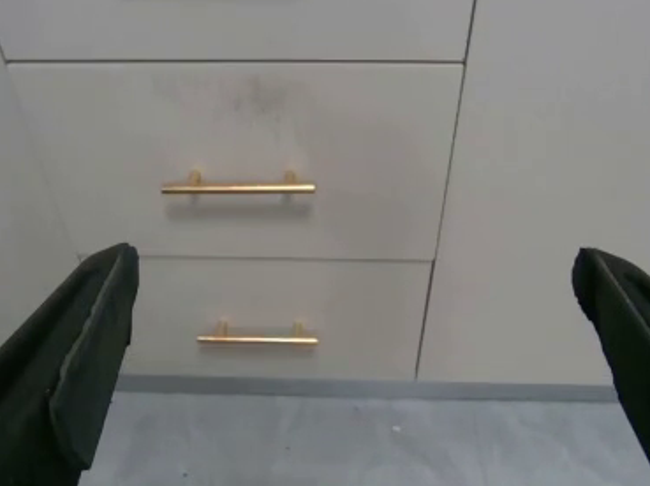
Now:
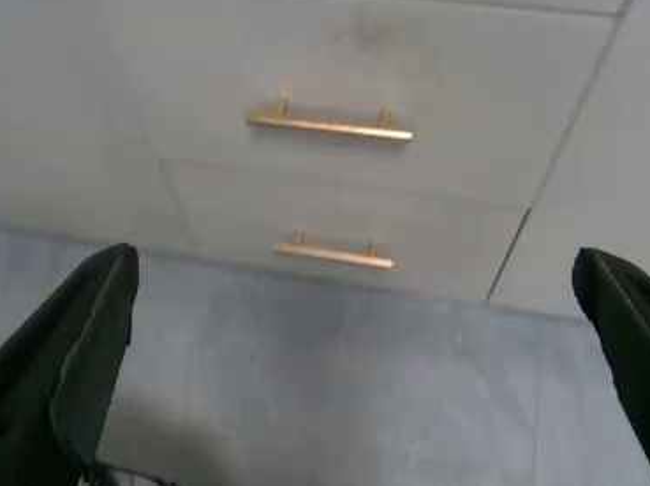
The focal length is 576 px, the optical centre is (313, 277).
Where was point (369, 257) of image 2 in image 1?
[294, 337]
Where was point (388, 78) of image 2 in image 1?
[287, 139]
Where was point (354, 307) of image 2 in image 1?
[287, 414]
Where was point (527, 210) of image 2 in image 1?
[432, 262]
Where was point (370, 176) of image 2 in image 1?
[284, 247]
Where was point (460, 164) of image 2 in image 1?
[363, 220]
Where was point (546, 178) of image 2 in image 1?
[441, 224]
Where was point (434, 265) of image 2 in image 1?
[357, 341]
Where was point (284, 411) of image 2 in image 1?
out of view
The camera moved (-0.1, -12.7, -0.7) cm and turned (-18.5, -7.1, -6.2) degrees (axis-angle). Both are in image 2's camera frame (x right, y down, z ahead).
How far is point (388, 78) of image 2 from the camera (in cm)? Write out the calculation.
Match in image 1: (287, 139)
Lens distortion: small
Corrected for the turn = (287, 139) rotated by (18.5, 7.1, 6.2) degrees = (389, -82)
Disparity in y = -82 - 78 = -160 px
Pixels from centre = -82 - 277 = -359 px
Depth = (focal length · move down - pixels from centre · move ahead) / disparity = (576 · (-12.7) - (-359) · (-0.7)) / (-160) = (-7315.2 - 251.3) / (-160) = -7566.5 / (-160) = 47.3 cm
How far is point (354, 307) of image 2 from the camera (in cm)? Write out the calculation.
Match in image 1: (287, 414)
Lens distortion: small
Corrected for the turn = (287, 414) rotated by (18.5, 7.1, 6.2) degrees = (354, 226)
Disparity in y = 226 - 307 = -81 px
Pixels from centre = 226 - 277 = -51 px
Depth = (focal length · move down - pixels from centre · move ahead) / disparity = (576 · (-12.7) - (-51) · (-0.7)) / (-81) = (-7315.2 - 35.7) / (-81) = -7350.9 / (-81) = 90.8 cm
